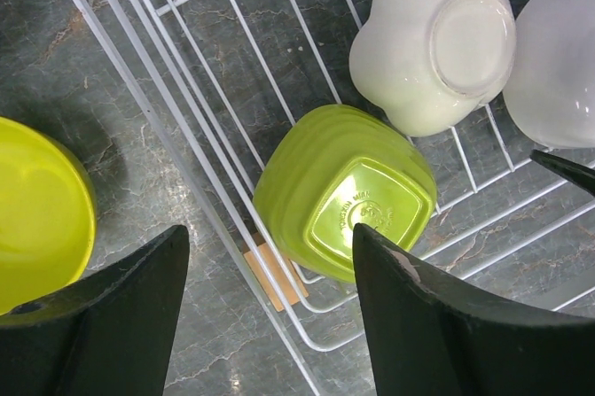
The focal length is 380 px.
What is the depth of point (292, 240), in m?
0.203
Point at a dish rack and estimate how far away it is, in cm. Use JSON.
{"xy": [164, 63], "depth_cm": 23.9}
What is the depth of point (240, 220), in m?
0.267
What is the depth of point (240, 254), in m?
0.273
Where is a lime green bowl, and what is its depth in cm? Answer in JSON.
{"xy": [347, 174], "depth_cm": 19.1}
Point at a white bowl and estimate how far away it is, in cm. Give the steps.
Pixel: (433, 46)
Endpoints: (350, 53), (513, 53)
Span in the image = 513 - 350 = 163 px
Physical span: about 8.3 cm
Depth = focal length * physical span / span in the image = 380 * 8.3 / 163 = 19.3 cm
